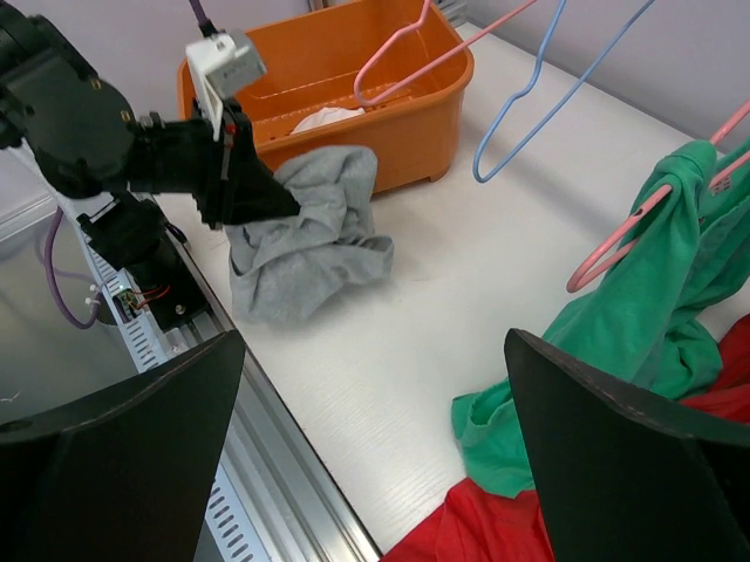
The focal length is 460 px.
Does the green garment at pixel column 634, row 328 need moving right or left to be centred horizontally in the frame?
left

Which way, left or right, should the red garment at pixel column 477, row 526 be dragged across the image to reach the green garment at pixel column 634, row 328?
right

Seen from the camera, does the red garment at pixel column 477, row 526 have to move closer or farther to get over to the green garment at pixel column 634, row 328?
closer

